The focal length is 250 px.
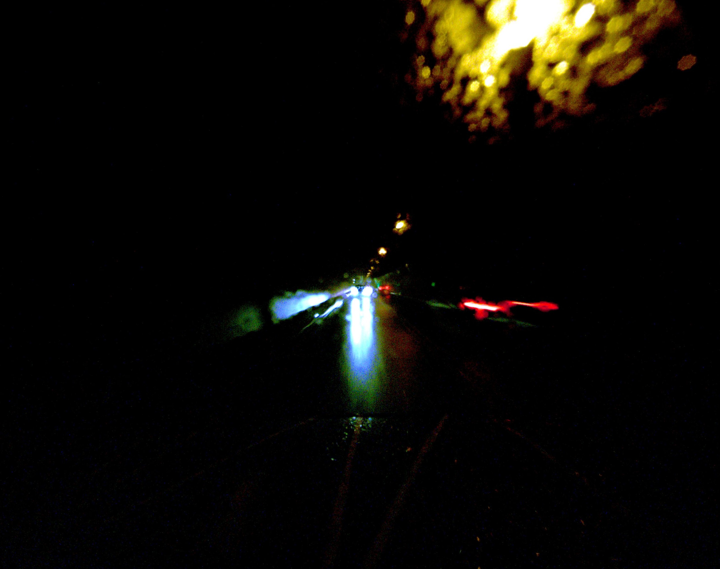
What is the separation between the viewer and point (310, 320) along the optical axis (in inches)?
442

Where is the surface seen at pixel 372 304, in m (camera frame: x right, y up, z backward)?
(0.94, -1.48, -21.31)

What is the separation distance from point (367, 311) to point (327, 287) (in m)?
10.3

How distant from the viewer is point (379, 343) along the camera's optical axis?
24.0 feet

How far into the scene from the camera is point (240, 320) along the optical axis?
7145mm

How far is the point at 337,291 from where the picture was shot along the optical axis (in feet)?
113

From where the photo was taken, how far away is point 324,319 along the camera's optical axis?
12603 mm

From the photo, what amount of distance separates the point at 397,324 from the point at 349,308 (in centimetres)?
768

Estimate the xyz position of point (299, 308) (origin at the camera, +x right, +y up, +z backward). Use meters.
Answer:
(-3.27, -1.14, -13.41)

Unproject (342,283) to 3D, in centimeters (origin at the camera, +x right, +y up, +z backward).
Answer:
(-330, 63, -4474)

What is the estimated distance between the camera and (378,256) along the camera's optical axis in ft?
99.8

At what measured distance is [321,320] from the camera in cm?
1245

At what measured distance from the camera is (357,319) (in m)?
12.4

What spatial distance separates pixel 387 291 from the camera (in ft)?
121

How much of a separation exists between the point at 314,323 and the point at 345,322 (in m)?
1.36

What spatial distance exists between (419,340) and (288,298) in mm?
7053
